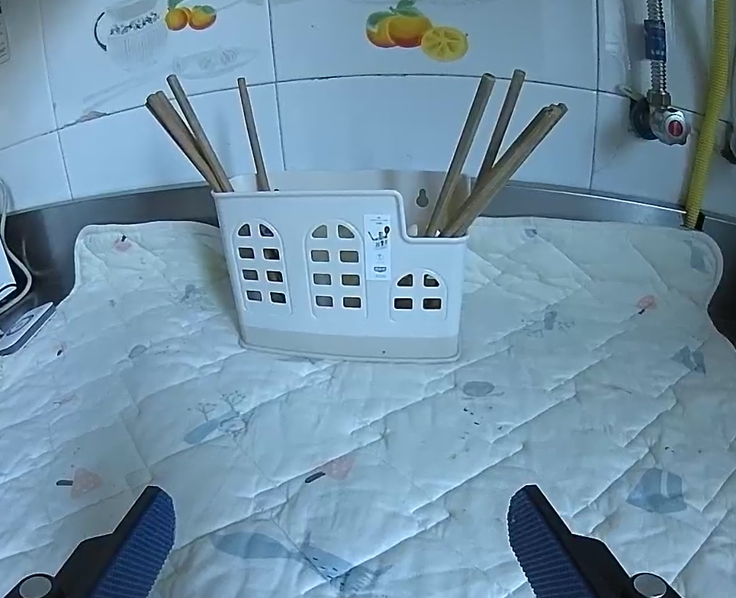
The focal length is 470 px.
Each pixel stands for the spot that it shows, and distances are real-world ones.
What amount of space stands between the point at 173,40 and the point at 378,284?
381 millimetres

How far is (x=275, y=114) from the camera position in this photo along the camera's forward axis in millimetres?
480

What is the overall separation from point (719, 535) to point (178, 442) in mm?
374

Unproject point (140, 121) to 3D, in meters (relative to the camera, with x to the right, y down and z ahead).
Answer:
(-0.272, -0.228, 0.502)

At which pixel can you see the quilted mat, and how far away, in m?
[340,458], 0.291 m

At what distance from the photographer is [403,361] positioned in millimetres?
381

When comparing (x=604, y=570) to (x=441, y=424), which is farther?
(x=441, y=424)

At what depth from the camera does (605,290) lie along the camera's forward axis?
0.458m

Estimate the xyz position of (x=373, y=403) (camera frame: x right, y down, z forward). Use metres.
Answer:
(0.004, 0.076, 0.337)

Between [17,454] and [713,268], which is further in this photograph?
[713,268]

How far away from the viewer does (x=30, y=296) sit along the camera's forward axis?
58.3 cm

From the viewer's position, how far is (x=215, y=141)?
1.658 ft

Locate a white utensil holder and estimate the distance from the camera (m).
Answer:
[348, 274], 0.354 m

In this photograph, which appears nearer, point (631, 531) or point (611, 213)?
point (631, 531)

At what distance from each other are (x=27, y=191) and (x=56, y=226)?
89mm

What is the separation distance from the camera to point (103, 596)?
0.061 m

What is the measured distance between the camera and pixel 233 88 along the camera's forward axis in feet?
1.550

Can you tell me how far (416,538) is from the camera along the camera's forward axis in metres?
0.233

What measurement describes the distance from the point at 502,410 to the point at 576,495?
0.089m

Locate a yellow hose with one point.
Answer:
[718, 37]
